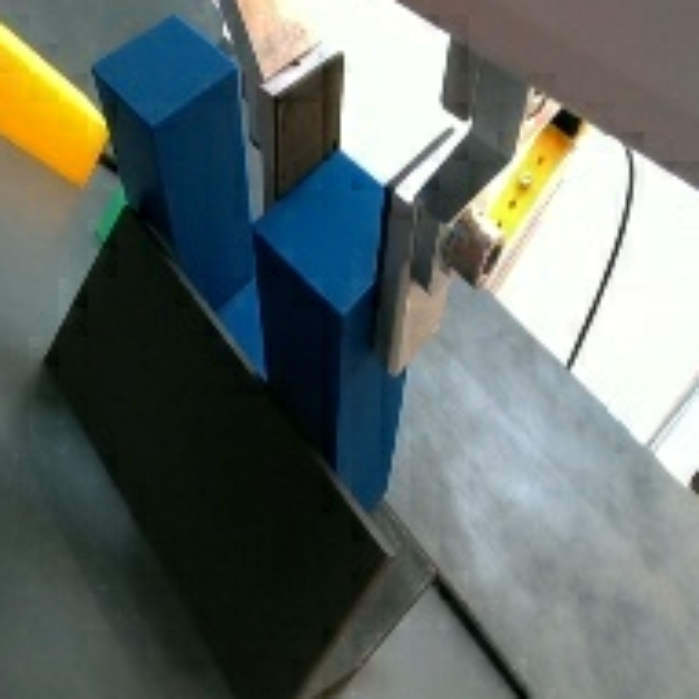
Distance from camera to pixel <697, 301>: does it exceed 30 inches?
no
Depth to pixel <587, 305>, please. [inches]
About 21.8 inches.
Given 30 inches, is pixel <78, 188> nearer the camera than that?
yes
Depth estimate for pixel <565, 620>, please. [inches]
Somewhere near 13.9 inches.
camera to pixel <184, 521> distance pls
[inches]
Close to 6.1 inches.
